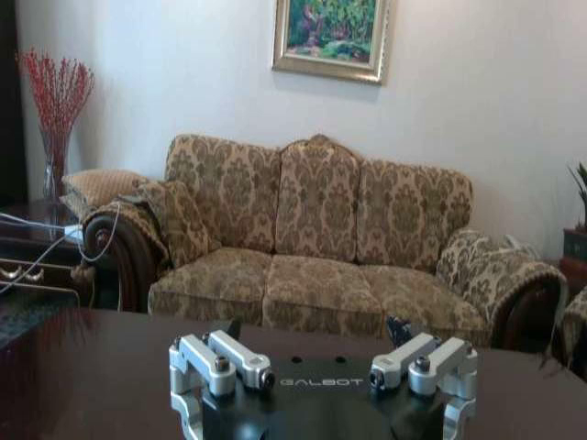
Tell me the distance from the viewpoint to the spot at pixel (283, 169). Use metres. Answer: Close to 1.999 metres.
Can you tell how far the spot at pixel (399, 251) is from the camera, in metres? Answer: Estimated at 1.953 metres.
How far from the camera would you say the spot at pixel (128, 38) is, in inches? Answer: The spot at pixel (128, 38) sits about 84.1 inches away.
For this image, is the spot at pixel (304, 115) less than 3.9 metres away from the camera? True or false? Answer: True.
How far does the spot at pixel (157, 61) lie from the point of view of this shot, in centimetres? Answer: Estimated at 215.7 centimetres.
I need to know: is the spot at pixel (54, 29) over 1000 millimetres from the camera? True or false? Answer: True.
